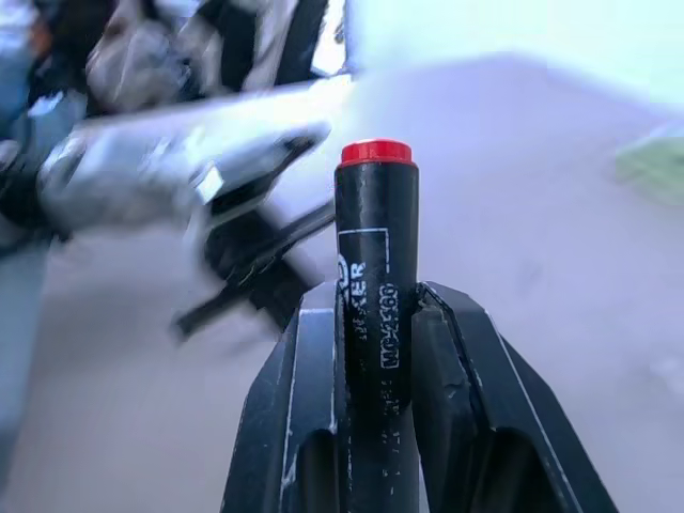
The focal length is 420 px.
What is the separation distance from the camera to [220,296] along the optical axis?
25.9 cm

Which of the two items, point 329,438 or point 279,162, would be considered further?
point 279,162

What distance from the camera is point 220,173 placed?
22.5 centimetres

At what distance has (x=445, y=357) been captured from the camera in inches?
2.66

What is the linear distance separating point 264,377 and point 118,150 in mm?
248

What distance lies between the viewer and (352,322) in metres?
0.090

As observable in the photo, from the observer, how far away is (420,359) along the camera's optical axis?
77 millimetres

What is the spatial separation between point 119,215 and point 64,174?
40 mm

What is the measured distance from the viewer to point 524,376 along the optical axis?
0.212 feet

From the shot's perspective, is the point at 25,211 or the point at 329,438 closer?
the point at 329,438

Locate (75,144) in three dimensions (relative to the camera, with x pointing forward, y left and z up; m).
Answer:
(0.270, 0.168, 0.071)

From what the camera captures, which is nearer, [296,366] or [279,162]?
[296,366]

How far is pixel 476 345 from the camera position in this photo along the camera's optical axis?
2.72 inches

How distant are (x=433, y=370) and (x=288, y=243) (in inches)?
7.15

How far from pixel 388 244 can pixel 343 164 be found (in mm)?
20

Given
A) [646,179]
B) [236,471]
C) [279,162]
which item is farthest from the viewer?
[646,179]

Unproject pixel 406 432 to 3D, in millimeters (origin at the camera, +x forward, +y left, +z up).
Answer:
(88, -15, -37)

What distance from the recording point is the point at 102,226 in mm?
285

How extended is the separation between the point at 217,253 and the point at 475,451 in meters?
0.204

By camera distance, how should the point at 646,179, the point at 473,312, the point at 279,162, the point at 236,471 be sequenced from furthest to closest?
the point at 646,179
the point at 279,162
the point at 473,312
the point at 236,471

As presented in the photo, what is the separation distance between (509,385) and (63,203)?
0.957ft

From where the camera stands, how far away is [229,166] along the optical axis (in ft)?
0.742

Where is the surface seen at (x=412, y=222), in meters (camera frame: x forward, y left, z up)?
(0.092, -0.016, 0.007)
